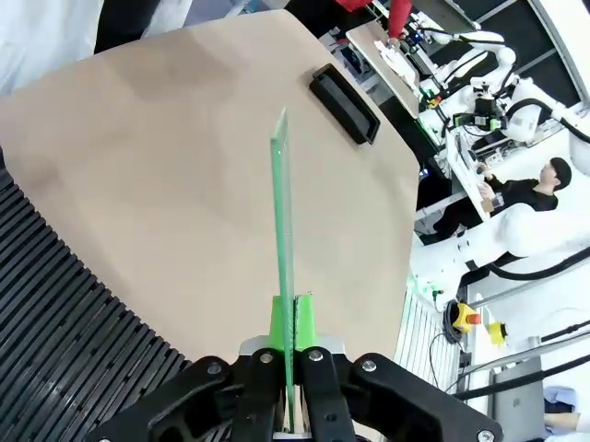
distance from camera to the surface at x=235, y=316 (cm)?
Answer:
approximately 32.5 centimeters
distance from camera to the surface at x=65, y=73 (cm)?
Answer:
approximately 28.2 centimeters
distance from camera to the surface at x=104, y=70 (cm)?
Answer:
approximately 32.2 centimeters
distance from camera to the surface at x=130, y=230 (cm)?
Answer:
approximately 28.3 centimeters
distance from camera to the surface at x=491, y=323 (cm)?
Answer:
approximately 116.3 centimeters
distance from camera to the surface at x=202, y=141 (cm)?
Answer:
approximately 38.9 centimeters
